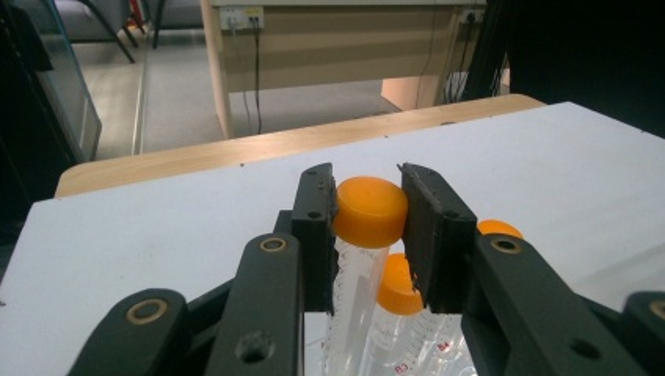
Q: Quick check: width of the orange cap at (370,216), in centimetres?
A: 1.8 cm
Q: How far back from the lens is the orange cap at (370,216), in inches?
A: 3.6 in.
